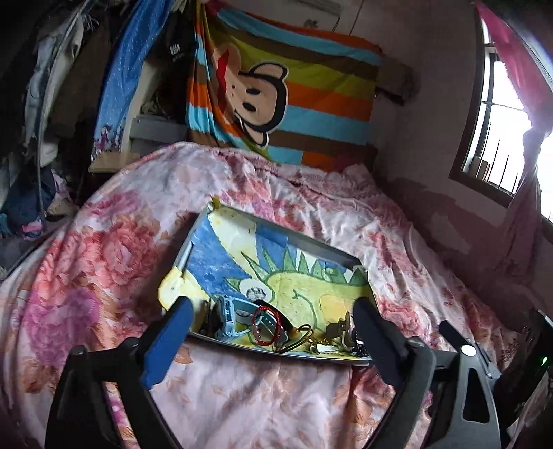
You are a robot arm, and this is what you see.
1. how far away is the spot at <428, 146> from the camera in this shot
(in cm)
117.8 centimeters
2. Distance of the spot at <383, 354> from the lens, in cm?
7.2 centimeters
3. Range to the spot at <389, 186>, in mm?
1579 millimeters
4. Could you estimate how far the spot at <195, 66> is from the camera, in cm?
84.9 centimeters
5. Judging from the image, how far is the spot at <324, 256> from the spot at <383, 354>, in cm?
39.4 centimeters
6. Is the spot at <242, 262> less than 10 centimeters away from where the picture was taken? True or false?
false
